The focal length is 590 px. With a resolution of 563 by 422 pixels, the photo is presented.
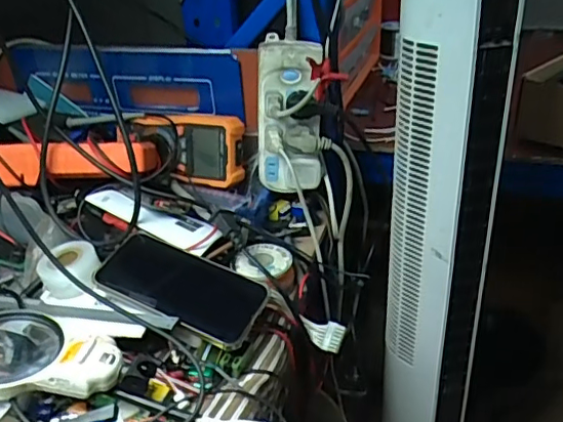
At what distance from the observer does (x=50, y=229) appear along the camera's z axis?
619 millimetres

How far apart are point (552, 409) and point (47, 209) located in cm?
122.3

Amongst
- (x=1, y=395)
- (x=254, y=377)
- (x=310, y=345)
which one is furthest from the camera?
(x=310, y=345)

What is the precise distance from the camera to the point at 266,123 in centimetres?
67.7

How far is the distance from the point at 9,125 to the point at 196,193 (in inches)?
9.30

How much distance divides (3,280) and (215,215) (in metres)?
0.241

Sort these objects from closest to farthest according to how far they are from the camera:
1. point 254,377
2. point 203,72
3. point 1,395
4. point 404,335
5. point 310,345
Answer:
1. point 1,395
2. point 254,377
3. point 310,345
4. point 203,72
5. point 404,335

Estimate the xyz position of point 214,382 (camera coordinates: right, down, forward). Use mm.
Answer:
(-60, 155, 532)

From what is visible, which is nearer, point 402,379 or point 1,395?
point 1,395

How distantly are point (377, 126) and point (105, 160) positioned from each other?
0.407 m

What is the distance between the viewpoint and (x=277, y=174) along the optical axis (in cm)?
70.9

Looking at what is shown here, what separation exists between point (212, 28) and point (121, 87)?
0.139 meters

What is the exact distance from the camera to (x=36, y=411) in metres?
0.505

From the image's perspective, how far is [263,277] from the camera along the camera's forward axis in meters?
0.607

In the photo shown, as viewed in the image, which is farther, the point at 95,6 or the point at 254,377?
the point at 95,6

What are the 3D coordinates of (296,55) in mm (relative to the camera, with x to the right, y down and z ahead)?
(16, -166, 630)

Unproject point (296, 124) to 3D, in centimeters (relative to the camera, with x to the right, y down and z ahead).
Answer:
(1.7, -9.8, 66.7)

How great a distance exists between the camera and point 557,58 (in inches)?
34.04

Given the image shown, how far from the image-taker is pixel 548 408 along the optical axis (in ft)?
4.468

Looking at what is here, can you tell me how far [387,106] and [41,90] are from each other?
0.503 meters

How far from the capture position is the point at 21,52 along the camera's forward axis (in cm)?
75.0

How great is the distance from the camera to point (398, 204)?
74.5 centimetres

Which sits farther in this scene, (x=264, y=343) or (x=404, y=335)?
(x=404, y=335)
